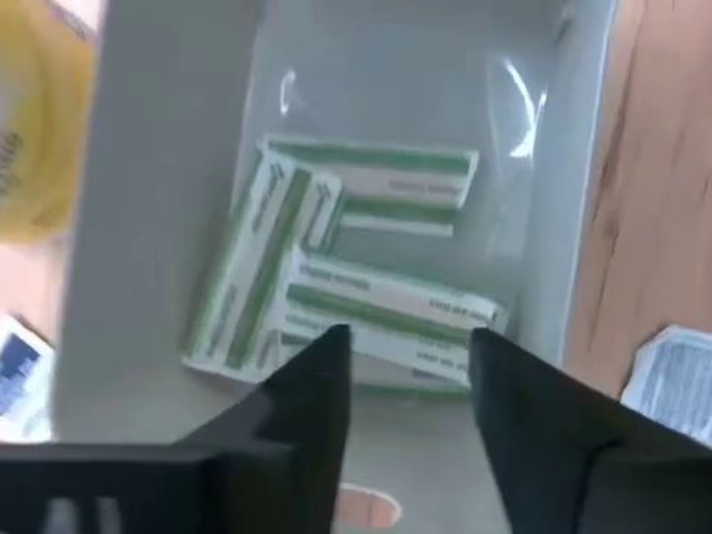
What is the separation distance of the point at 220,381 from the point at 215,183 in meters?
0.078

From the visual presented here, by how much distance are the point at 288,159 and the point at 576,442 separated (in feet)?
0.508

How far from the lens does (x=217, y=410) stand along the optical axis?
0.182 meters

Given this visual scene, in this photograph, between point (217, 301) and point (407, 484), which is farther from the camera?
point (217, 301)

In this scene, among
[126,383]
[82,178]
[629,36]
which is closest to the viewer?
[82,178]

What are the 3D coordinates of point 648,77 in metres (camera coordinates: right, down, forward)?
(0.112, -0.072, 0.178)

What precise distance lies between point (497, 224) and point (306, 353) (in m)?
0.118

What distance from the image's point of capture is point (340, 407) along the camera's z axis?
86 millimetres

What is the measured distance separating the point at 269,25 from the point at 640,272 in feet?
0.588

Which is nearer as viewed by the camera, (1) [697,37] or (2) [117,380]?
(2) [117,380]

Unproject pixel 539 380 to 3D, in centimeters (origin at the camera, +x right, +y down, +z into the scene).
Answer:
(3.0, 1.9, 7.7)

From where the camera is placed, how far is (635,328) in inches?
7.00

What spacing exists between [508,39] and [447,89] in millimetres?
30

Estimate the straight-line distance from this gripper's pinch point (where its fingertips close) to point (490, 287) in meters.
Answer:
0.082

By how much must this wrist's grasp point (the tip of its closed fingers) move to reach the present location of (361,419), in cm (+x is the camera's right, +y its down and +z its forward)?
(-1.2, 3.9, 7.7)

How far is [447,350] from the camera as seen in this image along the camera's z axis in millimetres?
179

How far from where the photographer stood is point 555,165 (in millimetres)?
162

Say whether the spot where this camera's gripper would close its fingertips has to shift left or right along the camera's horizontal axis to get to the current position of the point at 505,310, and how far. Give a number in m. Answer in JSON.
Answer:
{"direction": "right", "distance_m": 0.041}

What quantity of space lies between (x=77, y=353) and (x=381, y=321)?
3.94 inches

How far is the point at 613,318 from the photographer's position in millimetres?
179

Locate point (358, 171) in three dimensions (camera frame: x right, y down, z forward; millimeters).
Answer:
(1, -38, 194)

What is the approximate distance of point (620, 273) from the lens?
0.588ft

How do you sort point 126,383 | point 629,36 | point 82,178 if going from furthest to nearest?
1. point 629,36
2. point 126,383
3. point 82,178

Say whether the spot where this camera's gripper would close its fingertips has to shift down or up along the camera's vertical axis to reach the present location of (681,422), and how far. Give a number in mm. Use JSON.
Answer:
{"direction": "down", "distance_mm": 39}

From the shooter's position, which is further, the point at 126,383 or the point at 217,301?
the point at 217,301

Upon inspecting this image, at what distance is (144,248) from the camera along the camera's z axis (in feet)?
0.529

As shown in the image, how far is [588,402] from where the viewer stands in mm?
69
